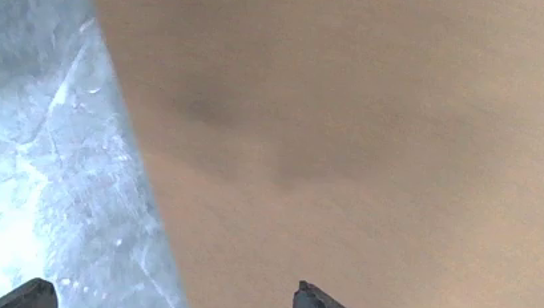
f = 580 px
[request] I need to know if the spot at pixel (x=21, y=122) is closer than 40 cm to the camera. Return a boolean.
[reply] True
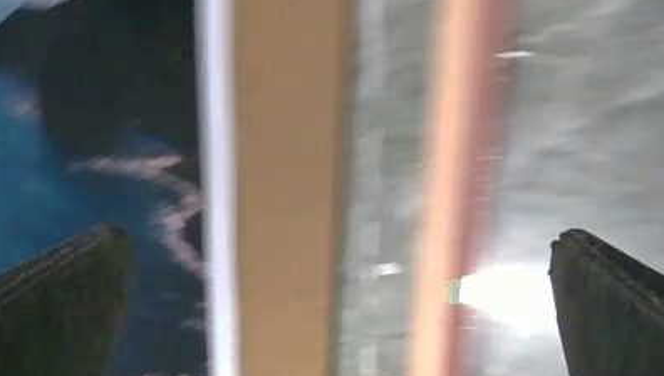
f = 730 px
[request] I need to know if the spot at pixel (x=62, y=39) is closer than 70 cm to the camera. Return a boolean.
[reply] True
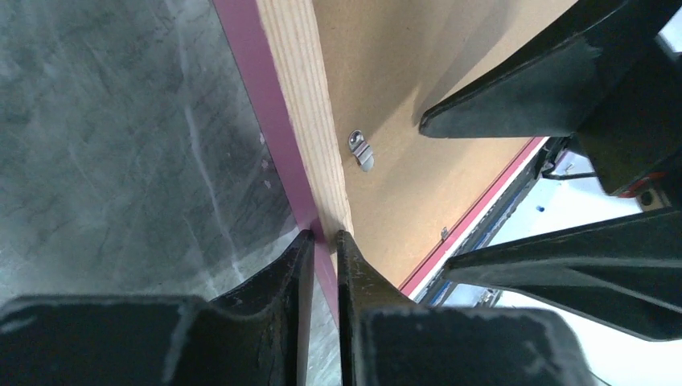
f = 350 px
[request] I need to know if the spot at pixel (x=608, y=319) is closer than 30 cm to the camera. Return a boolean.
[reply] True
